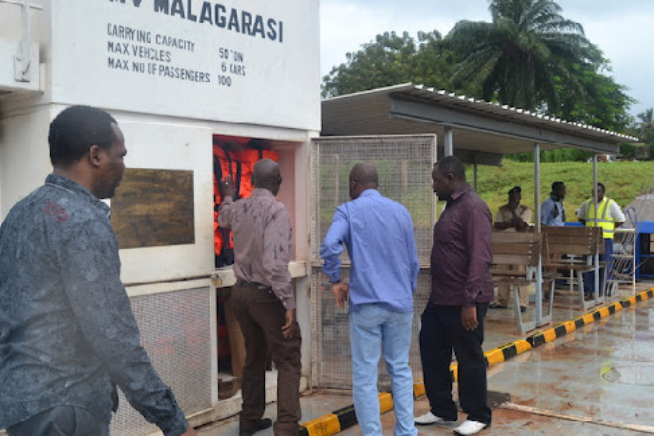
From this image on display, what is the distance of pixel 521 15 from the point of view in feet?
129

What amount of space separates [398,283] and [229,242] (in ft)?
6.65

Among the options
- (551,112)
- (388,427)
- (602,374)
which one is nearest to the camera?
(388,427)

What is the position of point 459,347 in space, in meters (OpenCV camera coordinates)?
(1.06, 1.04, 5.47)

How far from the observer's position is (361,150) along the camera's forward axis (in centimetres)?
648

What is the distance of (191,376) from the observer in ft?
18.1

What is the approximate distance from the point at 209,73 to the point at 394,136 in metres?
1.78

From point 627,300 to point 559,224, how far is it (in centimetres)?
183

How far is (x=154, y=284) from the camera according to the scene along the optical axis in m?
5.22

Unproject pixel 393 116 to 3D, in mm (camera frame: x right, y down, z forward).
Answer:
(634, -964, 6558)

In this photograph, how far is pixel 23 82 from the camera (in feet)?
15.0

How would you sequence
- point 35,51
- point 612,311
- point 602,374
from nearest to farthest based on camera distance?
point 35,51 → point 602,374 → point 612,311

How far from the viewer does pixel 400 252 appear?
5.03 m

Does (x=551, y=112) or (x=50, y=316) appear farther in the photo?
(x=551, y=112)

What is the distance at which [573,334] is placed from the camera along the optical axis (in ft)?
31.6

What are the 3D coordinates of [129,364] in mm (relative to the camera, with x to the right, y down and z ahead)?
(-656, 487, 2315)

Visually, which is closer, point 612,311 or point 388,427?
point 388,427

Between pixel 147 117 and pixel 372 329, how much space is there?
2.31 metres

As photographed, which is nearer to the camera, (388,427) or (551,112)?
(388,427)

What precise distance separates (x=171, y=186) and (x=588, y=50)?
39.9 metres

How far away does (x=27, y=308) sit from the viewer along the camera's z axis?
2.29 m

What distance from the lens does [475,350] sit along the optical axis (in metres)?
5.42

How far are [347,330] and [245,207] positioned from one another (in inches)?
74.1
